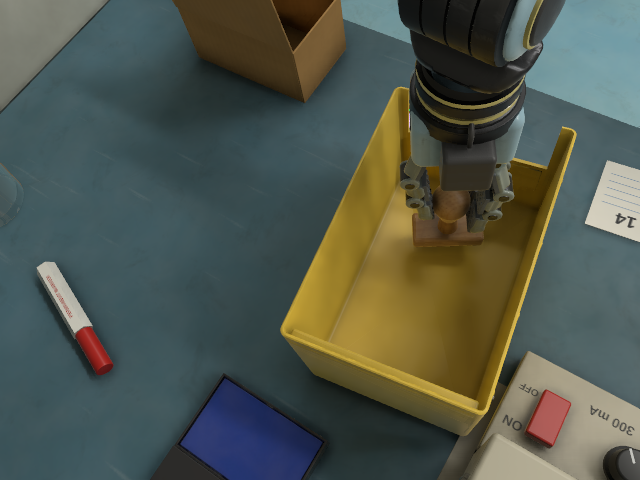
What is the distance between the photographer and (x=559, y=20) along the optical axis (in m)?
1.646

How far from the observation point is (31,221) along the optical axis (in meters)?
0.642

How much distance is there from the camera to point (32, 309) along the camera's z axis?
23.42 inches

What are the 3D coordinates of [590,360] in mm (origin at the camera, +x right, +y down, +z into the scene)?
(231, 103, 505)

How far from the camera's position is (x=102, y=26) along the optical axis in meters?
0.761

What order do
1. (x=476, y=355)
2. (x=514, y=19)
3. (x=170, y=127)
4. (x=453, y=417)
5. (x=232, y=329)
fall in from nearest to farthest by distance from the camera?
(x=514, y=19), (x=453, y=417), (x=476, y=355), (x=232, y=329), (x=170, y=127)

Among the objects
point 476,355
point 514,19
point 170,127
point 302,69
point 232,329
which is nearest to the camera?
point 514,19

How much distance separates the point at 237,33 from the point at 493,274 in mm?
359

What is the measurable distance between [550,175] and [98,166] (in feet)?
1.552

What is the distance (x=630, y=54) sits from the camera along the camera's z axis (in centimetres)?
156.5

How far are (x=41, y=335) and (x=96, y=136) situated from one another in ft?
0.776

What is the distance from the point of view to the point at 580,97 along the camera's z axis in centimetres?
152.7

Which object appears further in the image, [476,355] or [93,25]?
[93,25]

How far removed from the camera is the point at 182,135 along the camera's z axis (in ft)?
2.189

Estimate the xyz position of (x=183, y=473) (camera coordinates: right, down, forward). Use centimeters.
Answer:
(-11.3, 19.3, 49.0)

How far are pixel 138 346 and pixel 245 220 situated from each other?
6.35 inches

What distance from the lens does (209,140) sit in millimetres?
659

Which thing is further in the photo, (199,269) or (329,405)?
(199,269)

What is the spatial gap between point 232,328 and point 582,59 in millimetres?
1403

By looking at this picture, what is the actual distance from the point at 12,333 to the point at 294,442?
0.307 metres

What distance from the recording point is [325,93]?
0.668 m

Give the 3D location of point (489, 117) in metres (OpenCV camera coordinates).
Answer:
(0.098, -0.071, 0.342)

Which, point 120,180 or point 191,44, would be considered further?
point 191,44
